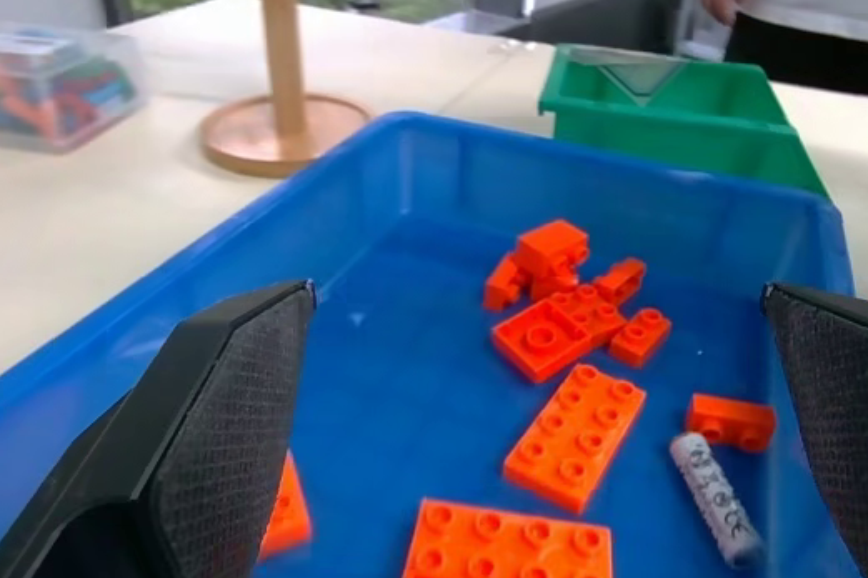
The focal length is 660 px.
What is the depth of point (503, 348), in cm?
27.9
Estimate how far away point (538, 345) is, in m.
0.274
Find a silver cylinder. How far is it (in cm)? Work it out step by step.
Position in the image: (715, 497)
Edges: (683, 433), (747, 561)
Size in the image = √((747 − 683)² + (561 − 433)²) = 143 px
Real size ≈ 4.7 cm
Distance = focal length × real size / size in the image = 660 × 4.7 / 143 = 21.7 cm
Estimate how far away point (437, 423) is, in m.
0.253
